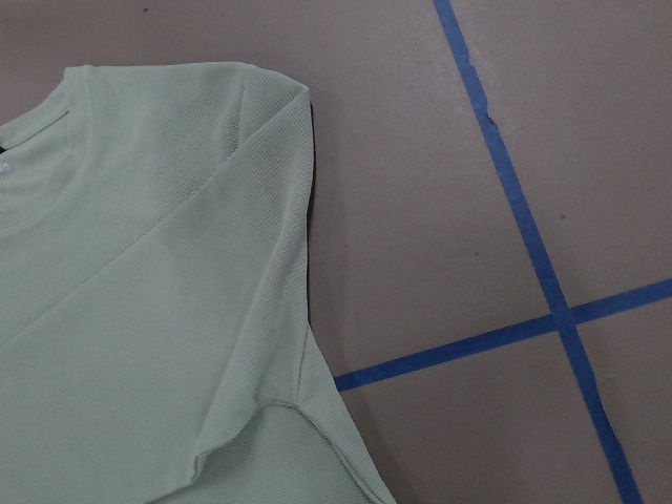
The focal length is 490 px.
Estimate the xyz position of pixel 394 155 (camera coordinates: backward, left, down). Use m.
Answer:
(-0.322, -0.038, -0.063)

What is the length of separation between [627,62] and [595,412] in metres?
0.209

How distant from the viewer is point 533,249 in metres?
0.291

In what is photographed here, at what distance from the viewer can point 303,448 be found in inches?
11.91

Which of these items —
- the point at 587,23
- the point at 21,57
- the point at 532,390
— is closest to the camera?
the point at 532,390

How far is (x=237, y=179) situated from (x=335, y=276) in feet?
0.319

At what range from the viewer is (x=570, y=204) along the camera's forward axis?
29.1cm

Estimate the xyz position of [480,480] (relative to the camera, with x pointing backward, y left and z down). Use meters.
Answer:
(-0.278, -0.082, 0.132)

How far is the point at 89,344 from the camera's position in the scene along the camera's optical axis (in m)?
0.350

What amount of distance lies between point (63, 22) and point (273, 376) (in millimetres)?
350

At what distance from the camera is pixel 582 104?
298mm

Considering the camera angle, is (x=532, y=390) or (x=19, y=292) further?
(x=19, y=292)

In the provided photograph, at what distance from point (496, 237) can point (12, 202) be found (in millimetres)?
375

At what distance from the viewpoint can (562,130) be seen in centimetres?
29.9

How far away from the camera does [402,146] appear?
32.2 centimetres

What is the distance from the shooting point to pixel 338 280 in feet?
1.040

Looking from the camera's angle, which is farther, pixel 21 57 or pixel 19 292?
pixel 21 57

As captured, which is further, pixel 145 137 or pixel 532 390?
pixel 145 137

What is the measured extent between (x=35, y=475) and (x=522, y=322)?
0.348m

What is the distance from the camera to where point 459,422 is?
0.938 ft

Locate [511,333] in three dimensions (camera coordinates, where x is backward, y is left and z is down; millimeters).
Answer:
(-287, -103, 49)

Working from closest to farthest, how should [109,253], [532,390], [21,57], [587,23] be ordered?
[532,390], [587,23], [109,253], [21,57]
